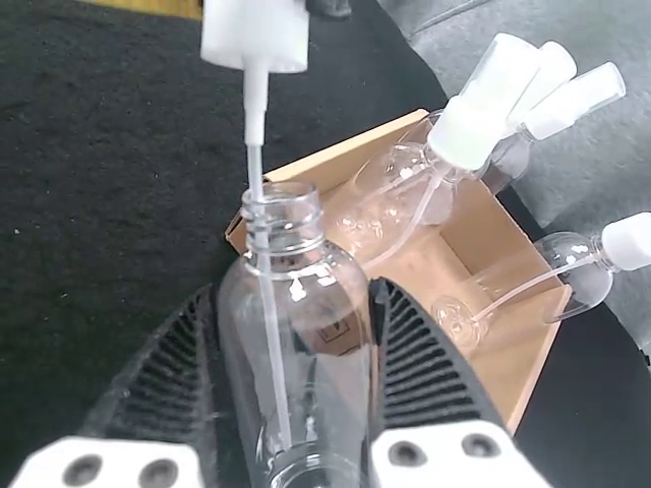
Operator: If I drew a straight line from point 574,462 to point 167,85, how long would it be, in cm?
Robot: 34.3cm
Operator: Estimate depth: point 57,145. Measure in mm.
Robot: 212mm
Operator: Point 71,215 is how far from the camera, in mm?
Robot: 201mm
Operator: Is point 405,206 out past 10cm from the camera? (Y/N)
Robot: Y
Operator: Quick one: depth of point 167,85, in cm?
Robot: 26.5cm
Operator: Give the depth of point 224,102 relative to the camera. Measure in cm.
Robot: 28.3cm
